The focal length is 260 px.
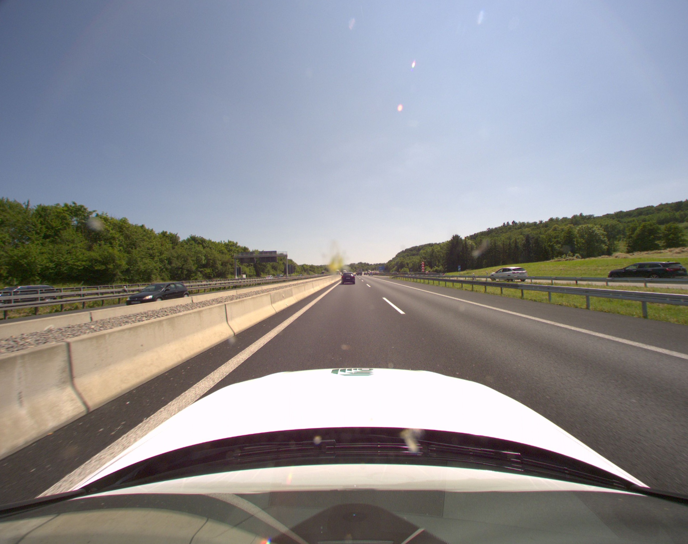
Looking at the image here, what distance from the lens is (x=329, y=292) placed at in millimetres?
20315

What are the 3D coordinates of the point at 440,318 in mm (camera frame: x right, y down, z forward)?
(2949, 1516, 8286)

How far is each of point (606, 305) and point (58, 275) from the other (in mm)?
56445

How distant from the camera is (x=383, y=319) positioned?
8.25 m

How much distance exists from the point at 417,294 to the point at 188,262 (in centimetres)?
6129

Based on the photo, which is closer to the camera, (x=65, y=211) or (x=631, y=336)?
(x=631, y=336)

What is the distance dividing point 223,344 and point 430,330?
493 cm

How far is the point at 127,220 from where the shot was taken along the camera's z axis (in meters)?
50.7

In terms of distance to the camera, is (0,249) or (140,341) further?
(0,249)

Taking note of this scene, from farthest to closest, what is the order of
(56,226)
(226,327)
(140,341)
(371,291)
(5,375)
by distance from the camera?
(56,226), (371,291), (226,327), (140,341), (5,375)

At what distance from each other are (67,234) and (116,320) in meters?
48.1

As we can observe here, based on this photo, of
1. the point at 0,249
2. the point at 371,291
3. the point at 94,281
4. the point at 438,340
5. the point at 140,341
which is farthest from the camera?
the point at 94,281

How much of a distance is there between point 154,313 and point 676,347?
11039 mm

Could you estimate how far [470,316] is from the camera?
837 cm

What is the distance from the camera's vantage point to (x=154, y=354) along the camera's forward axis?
4.02 metres

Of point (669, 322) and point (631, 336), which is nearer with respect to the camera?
point (631, 336)

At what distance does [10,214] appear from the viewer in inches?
1437

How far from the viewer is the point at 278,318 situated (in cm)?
868

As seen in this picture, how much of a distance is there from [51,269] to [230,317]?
149 ft

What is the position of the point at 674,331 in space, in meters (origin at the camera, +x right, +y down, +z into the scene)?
(7.69, 1.42, 6.07)

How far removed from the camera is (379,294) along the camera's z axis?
1737 cm

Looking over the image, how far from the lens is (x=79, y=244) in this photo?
4097 centimetres

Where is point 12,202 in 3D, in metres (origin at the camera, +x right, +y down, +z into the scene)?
(-51.17, -10.17, 39.12)
